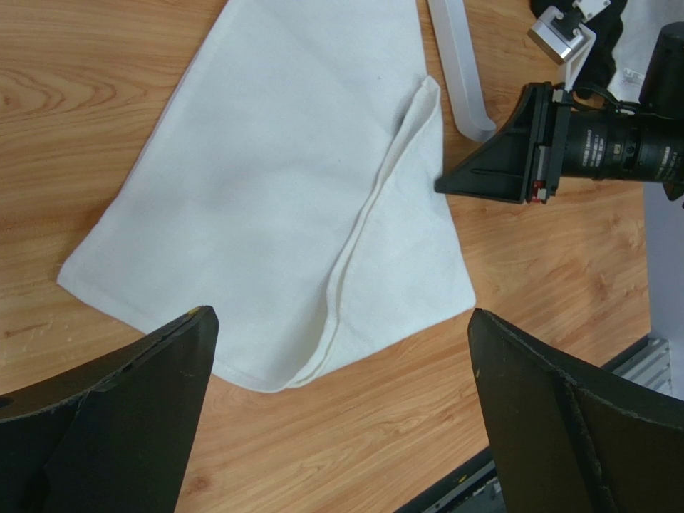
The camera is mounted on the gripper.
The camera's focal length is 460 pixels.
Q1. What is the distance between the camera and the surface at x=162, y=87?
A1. Somewhere near 30.2 cm.

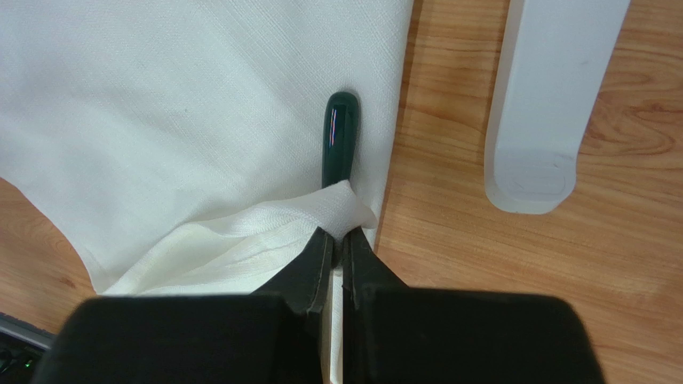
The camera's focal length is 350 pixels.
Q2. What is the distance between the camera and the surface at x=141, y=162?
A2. Somewhere near 21.8 cm.

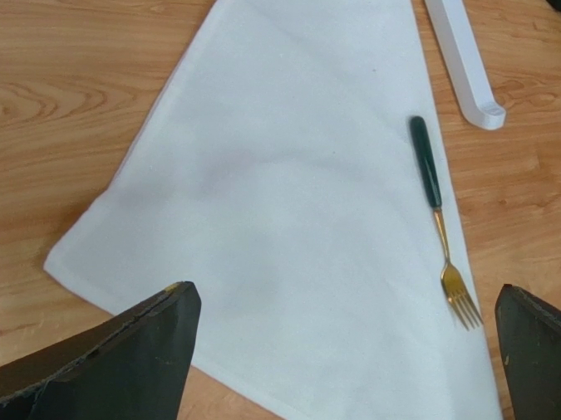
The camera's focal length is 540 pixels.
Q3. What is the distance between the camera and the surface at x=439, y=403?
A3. Somewhere near 44.5 cm.

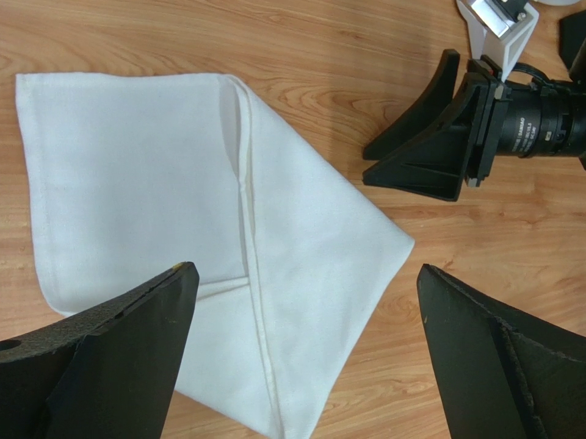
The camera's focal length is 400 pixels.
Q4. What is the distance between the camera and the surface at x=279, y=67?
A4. Somewhere near 35.8 cm.

